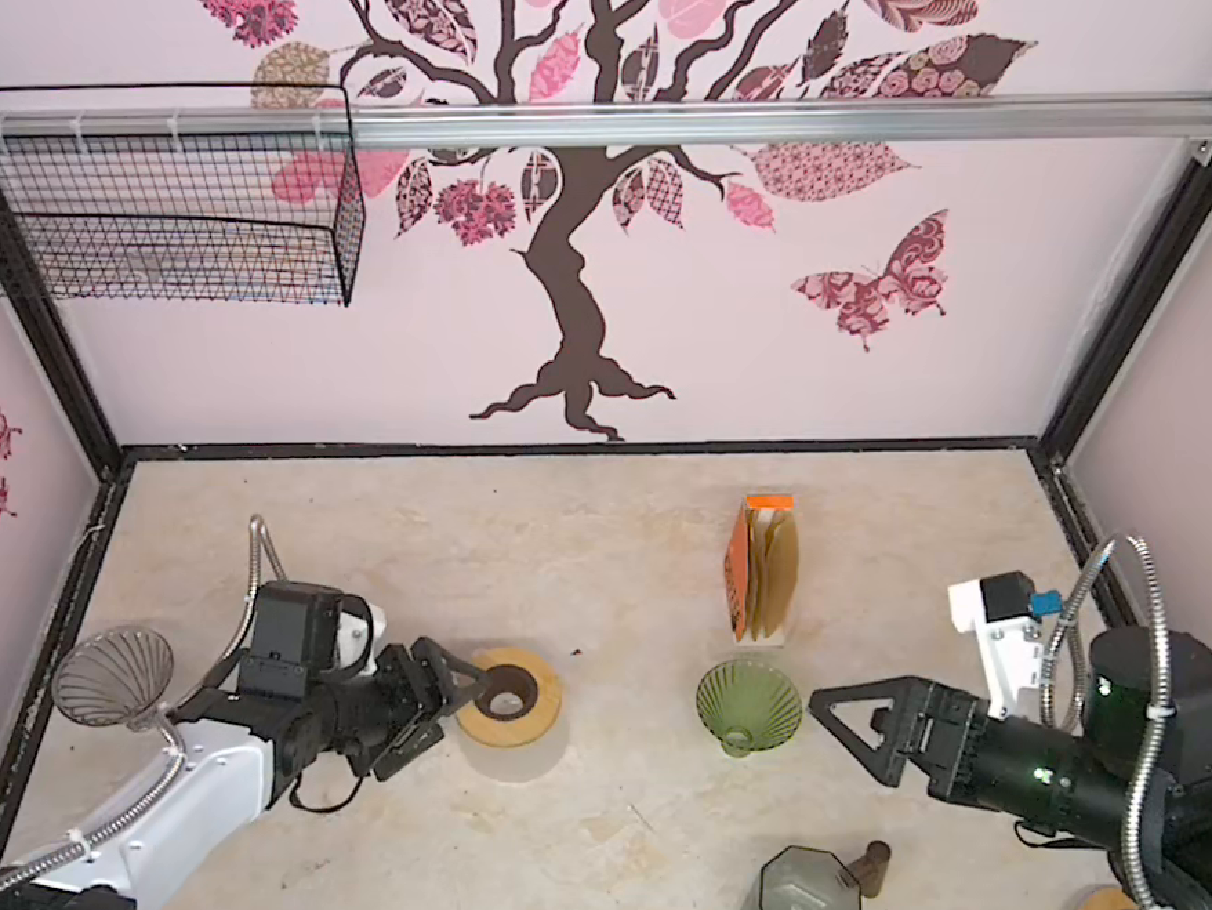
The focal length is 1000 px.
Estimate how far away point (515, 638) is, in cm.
106.3
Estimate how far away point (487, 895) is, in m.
0.890
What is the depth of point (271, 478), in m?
1.208
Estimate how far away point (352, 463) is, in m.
1.229
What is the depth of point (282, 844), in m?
0.916
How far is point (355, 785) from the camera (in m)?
0.758
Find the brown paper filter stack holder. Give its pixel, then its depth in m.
(761, 559), 1.032 m
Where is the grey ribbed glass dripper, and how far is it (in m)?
(106, 680), 0.968 m
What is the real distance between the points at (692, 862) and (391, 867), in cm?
27.3
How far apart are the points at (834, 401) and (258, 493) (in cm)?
70.7
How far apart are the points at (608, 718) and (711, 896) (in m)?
0.196
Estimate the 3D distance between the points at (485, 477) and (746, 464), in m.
0.317
